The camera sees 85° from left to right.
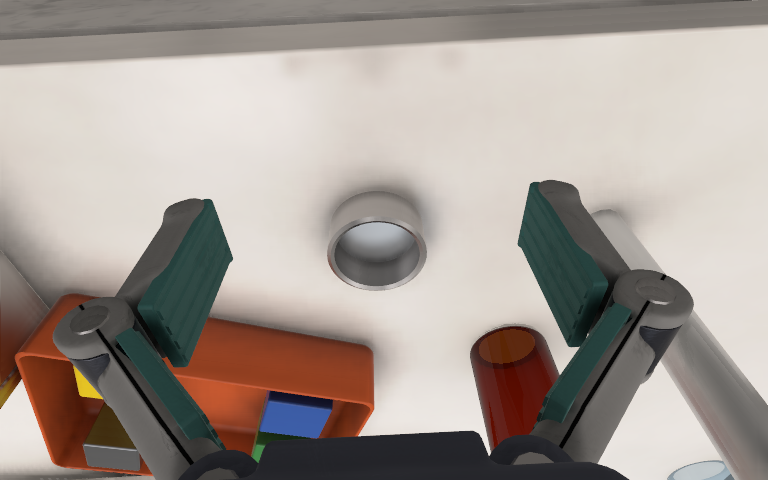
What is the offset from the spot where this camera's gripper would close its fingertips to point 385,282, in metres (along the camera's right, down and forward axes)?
(0.004, 0.032, 0.117)

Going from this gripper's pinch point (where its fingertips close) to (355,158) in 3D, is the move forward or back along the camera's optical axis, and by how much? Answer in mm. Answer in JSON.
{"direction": "forward", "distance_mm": 88}

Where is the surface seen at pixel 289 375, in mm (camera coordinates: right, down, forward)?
(-64, 91, 283)

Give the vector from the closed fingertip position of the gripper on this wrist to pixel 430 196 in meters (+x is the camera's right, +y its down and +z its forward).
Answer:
(0.030, -0.018, 0.105)

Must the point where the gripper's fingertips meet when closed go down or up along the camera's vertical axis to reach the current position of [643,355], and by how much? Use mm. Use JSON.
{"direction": "down", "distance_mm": 31}

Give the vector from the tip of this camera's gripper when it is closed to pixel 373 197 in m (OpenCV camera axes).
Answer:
(-0.002, -0.017, 0.096)

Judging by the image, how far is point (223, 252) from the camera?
135mm

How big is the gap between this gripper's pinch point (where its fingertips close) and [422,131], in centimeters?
9.6

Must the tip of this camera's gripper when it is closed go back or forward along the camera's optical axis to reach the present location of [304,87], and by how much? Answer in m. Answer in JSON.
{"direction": "forward", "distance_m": 0.063}

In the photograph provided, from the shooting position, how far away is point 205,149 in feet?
0.715

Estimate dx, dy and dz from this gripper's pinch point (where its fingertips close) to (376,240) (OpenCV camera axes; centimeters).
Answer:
(-0.1, 0.7, 12.0)

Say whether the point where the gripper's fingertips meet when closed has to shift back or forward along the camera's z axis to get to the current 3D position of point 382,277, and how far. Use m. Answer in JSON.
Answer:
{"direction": "forward", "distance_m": 0.121}

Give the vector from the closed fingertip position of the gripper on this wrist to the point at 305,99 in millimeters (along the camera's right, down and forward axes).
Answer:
(-34, -61, 67)

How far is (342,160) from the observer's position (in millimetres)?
224

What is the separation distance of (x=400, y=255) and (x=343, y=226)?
0.183 feet

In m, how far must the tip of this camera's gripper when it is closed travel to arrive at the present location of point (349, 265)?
0.123

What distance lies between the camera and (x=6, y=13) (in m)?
0.349

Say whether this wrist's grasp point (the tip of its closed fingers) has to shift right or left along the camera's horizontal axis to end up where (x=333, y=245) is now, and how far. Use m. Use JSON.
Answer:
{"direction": "left", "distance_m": 0.024}

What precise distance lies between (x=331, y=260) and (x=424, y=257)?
0.052 meters

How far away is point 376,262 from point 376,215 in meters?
0.056
